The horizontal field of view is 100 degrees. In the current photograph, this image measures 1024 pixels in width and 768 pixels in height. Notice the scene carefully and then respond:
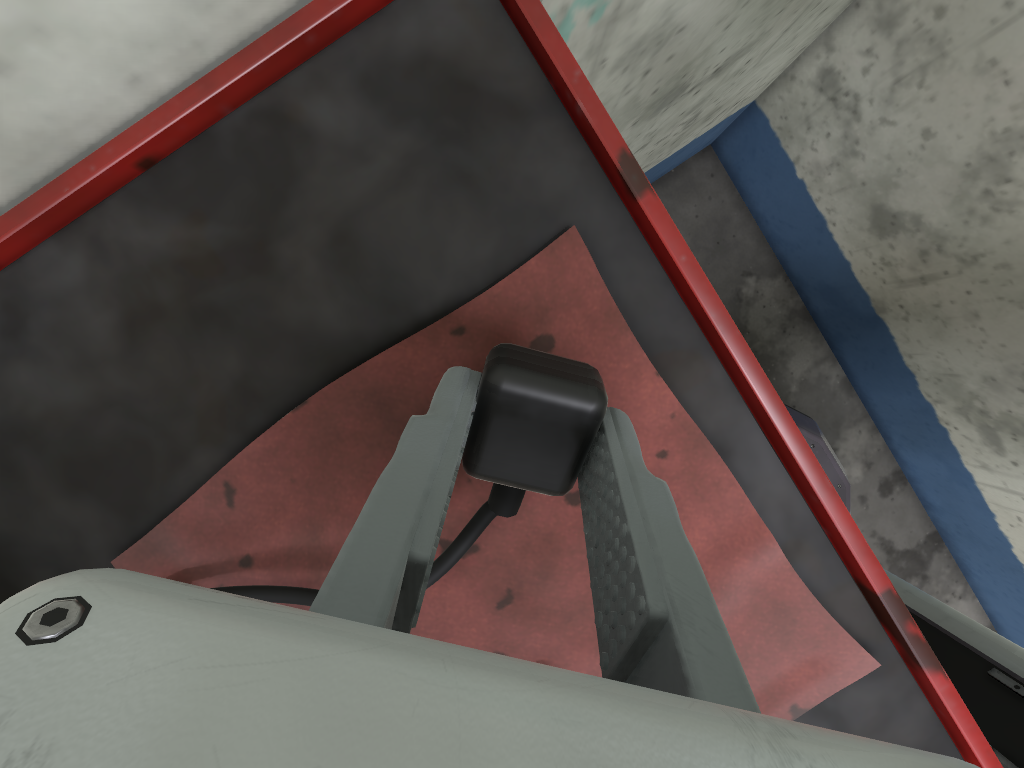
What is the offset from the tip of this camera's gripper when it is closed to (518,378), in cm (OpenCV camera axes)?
(-0.5, -0.7, -3.4)

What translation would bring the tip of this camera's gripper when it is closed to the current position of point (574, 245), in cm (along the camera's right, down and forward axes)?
(1.9, -6.2, 2.9)

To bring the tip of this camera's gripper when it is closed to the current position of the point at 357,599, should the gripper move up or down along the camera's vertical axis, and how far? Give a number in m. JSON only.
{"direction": "down", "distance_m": 0.024}

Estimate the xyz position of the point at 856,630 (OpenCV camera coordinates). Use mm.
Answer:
(158, 113, 197)

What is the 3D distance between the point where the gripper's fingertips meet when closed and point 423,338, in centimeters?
5.9

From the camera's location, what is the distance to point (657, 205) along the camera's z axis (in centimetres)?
17.1

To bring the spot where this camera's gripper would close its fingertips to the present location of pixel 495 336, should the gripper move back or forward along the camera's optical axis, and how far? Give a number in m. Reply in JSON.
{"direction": "forward", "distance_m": 0.033}

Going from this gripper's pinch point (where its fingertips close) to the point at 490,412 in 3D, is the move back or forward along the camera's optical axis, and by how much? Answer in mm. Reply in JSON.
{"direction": "back", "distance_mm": 30}

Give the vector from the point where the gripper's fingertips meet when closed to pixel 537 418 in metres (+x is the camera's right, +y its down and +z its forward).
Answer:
(0.000, 0.004, -0.031)

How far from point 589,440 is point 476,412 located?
32mm

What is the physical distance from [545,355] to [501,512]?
54mm

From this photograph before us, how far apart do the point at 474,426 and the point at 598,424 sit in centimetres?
3.4

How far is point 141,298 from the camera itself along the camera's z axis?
0.18 m

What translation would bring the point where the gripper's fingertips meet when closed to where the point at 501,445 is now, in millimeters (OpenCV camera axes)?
(-10, 12, -26)

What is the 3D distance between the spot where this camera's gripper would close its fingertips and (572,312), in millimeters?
52

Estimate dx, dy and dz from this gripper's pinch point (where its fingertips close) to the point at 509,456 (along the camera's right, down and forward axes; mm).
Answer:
(-7, 16, -24)

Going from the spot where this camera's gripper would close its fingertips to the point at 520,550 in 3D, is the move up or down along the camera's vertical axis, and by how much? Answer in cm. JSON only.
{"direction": "down", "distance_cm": 6.7}

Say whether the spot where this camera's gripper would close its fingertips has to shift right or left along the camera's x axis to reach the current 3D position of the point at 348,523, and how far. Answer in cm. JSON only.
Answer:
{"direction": "left", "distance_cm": 7.7}

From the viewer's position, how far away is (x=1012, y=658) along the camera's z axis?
52.3cm

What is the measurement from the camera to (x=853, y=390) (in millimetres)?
1169
